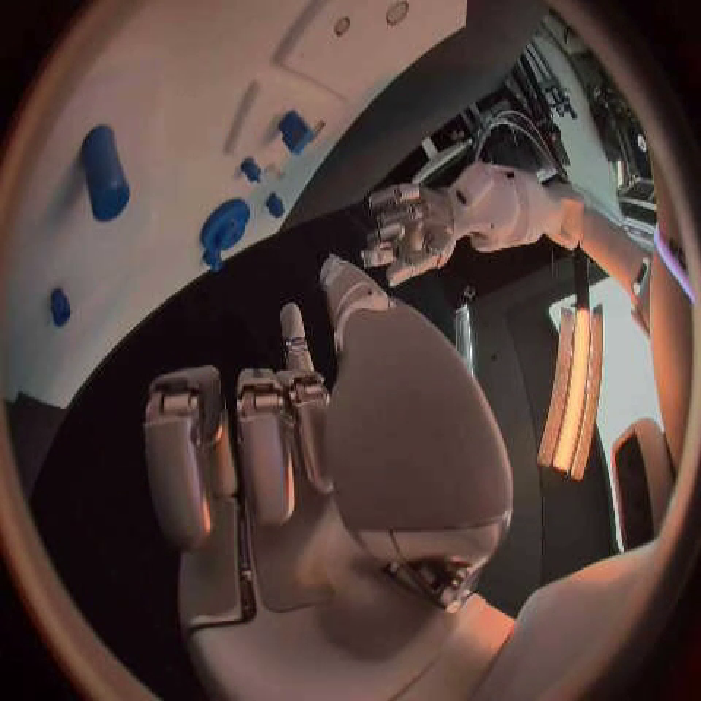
**How far is pixel (x=260, y=184) from where the picture was taken? Use centimetres. No need to be exact.**
18 cm

**Please compare pixel (x=310, y=184) and pixel (x=320, y=136) and say which is nearer to the camera.**
pixel (x=320, y=136)

**Checking: how far is pixel (x=338, y=184) from my camera right now? Use centimetres. No need to be exact.**
36 cm

**I wonder if pixel (x=332, y=187) is further away from the camera than pixel (x=304, y=189).**
yes

**From pixel (x=320, y=136), how far is pixel (x=260, y=184)? Use centimetres. No need to be exact.**
8 cm

